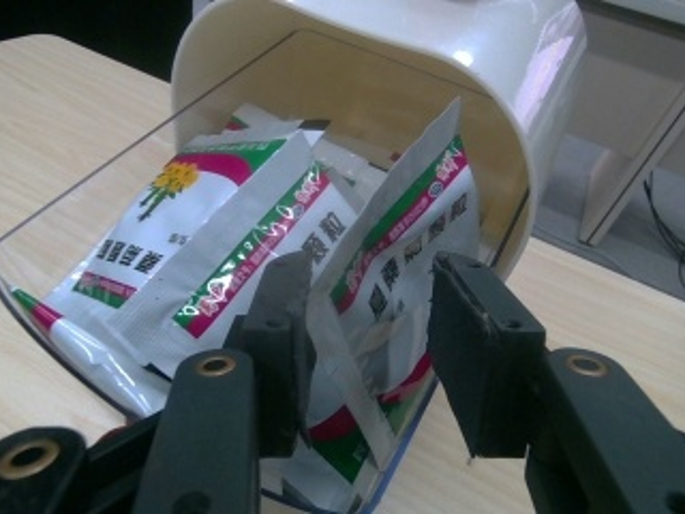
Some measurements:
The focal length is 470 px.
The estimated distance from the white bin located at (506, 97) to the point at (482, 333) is 3 in.
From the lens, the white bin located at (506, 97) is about 5 in away.
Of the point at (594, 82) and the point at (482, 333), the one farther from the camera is the point at (594, 82).
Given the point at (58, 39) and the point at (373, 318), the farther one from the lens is the point at (58, 39).
